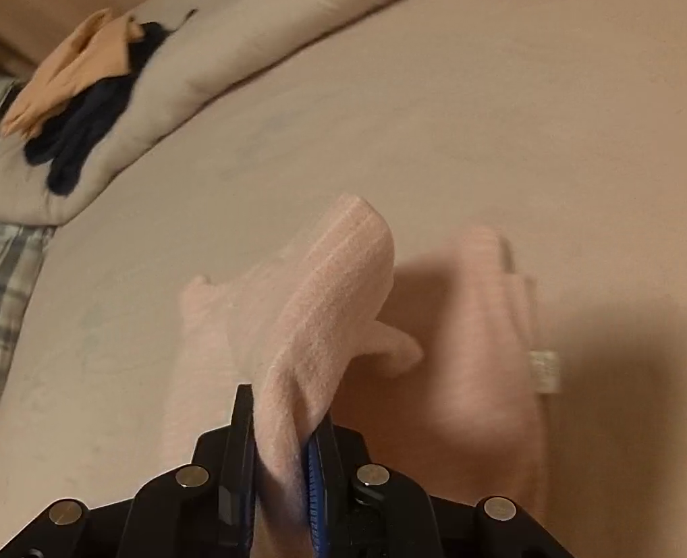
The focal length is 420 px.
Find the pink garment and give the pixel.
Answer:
(326, 286)

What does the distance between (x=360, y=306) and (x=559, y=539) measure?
0.367 ft

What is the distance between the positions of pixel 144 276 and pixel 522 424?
0.354 meters

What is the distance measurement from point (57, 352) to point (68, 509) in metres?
0.497

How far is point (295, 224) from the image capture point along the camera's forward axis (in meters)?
0.267

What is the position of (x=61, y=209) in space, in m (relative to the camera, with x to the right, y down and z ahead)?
(-0.494, -0.129, 0.606)

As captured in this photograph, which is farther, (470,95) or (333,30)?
(333,30)

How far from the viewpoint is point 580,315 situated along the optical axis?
5.76 inches

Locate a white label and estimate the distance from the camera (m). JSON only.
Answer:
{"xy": [542, 370], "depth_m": 0.146}

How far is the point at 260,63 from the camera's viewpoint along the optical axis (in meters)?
0.391

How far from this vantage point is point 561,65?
7.68 inches

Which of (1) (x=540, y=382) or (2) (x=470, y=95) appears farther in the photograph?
(2) (x=470, y=95)

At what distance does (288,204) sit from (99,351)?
0.255 metres

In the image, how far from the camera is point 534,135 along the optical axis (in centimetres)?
19.1

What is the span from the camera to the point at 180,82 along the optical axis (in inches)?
16.91

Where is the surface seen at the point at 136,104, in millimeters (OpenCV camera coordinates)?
(-270, -239, 474)

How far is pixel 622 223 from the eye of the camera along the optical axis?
0.489ft

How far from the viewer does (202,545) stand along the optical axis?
0.200 feet

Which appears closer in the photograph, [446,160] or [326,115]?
[446,160]
